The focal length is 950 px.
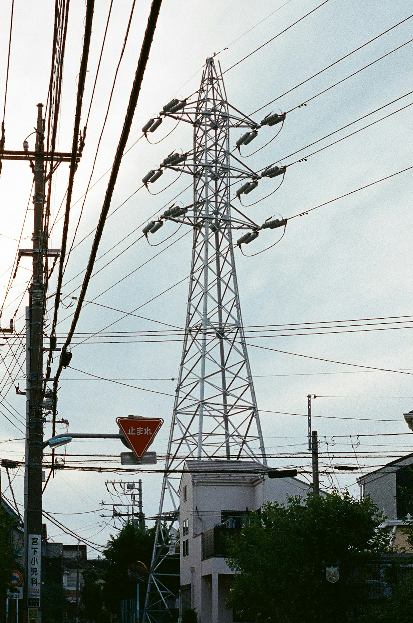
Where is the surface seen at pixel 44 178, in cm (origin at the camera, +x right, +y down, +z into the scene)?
(-340, -278, 2006)

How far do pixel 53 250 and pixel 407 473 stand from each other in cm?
1773

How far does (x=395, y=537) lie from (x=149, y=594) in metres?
17.5

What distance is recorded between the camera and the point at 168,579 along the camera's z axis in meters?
56.5

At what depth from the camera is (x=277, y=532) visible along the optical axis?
21.5 m

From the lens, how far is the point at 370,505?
20.7 metres

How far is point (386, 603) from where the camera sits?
16.5 meters

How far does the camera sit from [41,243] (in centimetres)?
1942

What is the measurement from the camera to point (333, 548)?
20.3 m

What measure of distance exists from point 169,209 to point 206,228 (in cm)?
415

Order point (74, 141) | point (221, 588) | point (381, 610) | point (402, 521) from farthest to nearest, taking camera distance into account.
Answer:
point (221, 588) → point (402, 521) → point (381, 610) → point (74, 141)

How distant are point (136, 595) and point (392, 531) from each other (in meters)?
24.3

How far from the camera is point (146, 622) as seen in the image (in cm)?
4994

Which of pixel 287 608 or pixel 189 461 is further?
pixel 189 461

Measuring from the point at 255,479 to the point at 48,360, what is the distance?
2586 centimetres

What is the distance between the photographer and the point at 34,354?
19262mm

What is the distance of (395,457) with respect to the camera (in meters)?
38.0

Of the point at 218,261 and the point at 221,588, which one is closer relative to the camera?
the point at 218,261

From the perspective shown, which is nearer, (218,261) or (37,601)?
(37,601)

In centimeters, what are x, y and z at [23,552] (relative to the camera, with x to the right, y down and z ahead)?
(-423, 557, 2203)

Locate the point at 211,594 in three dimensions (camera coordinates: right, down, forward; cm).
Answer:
(22, 1321, 4406)

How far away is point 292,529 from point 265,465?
2027 centimetres

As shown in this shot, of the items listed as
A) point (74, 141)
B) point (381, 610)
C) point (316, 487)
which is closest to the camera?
point (74, 141)
